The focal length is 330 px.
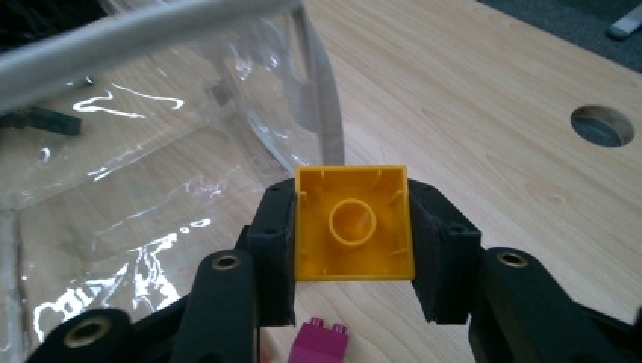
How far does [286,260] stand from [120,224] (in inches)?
10.73

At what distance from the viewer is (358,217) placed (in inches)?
3.88

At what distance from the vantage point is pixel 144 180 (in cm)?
31.0

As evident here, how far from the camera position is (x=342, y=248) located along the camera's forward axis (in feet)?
0.312

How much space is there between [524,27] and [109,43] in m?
0.433

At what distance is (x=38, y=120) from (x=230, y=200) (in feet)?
0.707

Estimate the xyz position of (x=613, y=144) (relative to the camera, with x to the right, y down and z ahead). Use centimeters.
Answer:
(26.2, -3.3, 29.1)

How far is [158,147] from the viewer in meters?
0.329

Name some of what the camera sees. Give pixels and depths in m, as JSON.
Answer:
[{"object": "yellow block", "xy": [353, 224], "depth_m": 0.101}]

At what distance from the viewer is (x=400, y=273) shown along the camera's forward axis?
0.297 ft

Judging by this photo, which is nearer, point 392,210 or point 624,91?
point 392,210

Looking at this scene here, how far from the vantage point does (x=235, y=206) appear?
0.940 ft

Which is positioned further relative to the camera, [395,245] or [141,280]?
[141,280]

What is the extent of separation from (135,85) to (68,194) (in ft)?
0.479

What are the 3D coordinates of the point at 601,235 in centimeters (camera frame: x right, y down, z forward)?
(21.2, 4.0, 24.6)

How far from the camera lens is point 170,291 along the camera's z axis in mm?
253

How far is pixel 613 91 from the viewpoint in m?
0.314

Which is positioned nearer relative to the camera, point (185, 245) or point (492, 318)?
point (492, 318)
